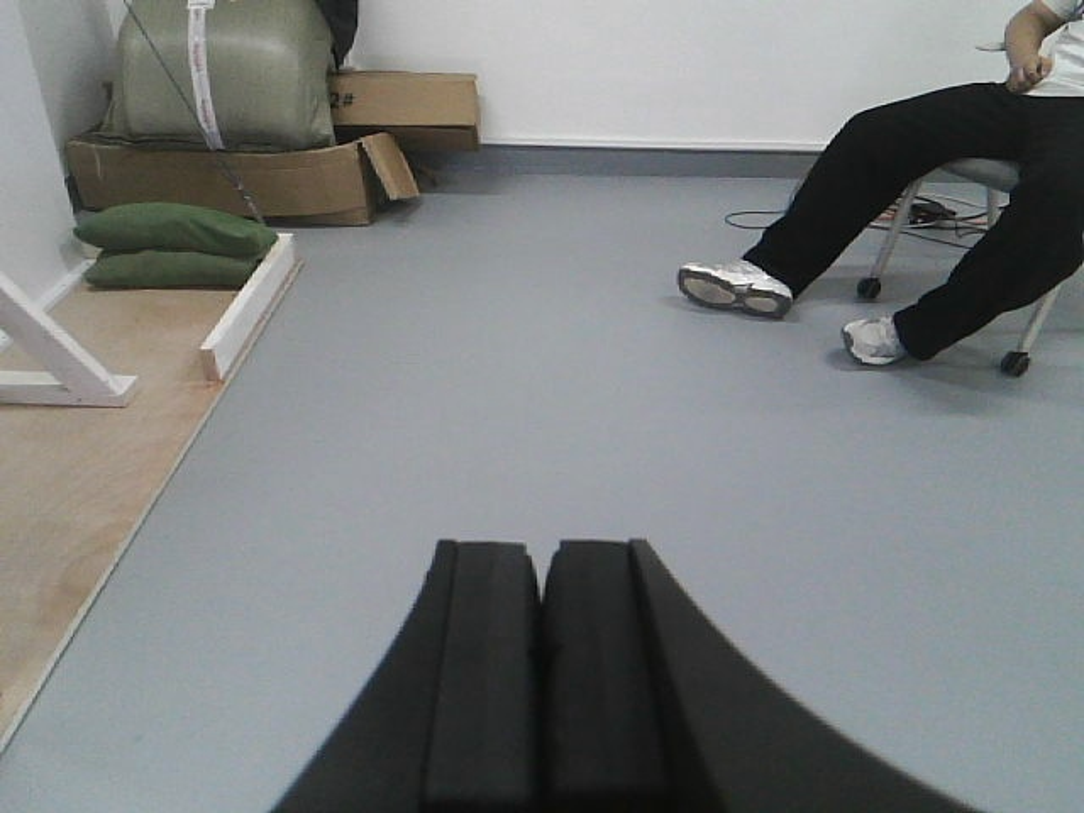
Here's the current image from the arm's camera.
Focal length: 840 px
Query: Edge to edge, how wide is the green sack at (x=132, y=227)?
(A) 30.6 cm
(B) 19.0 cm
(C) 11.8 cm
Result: C
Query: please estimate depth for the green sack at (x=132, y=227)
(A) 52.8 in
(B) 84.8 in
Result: B
